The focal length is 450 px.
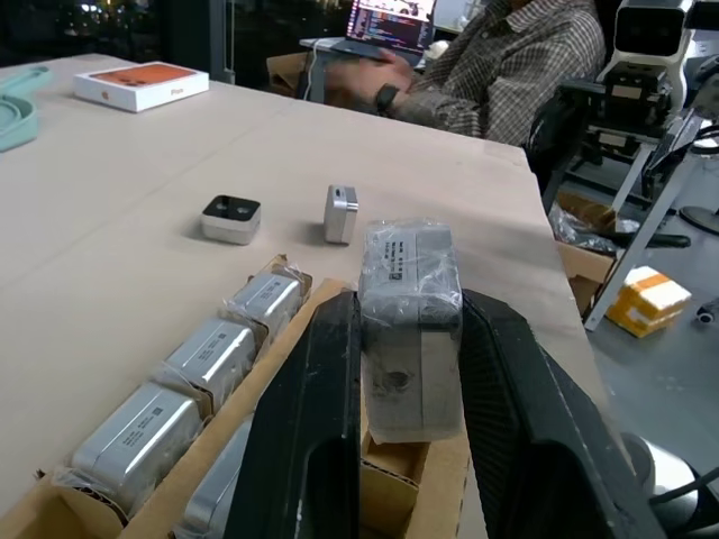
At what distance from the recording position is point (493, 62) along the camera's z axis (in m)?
0.905

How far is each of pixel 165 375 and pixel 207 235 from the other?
7.57 inches

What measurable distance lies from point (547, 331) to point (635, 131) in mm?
165

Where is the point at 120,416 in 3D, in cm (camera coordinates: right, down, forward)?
(-8.9, 5.4, 16.4)

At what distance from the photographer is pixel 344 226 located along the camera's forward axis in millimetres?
370

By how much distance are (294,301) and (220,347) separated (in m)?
0.056

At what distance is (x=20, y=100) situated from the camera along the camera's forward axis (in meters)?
0.456

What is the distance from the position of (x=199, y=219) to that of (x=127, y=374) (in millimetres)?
173

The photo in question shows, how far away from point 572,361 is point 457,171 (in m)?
0.342

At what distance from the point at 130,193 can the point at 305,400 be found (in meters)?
0.395

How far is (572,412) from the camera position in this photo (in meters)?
0.062

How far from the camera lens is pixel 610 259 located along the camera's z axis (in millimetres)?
1425

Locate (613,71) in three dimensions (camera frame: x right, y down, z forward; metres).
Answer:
(0.189, -0.149, 0.325)

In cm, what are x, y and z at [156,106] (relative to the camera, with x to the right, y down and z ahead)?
(-27.7, -22.8, 60.2)

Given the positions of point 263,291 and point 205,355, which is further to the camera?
point 263,291

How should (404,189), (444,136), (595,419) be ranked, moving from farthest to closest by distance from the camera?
(444,136), (404,189), (595,419)

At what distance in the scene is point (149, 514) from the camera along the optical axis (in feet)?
0.479

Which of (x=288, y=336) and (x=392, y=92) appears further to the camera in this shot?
(x=392, y=92)

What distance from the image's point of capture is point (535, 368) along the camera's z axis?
68 mm

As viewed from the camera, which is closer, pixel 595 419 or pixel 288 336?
pixel 595 419

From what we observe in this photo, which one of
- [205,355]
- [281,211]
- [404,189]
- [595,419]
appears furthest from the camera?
[404,189]

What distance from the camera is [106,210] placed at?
367 mm

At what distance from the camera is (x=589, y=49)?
0.828 meters
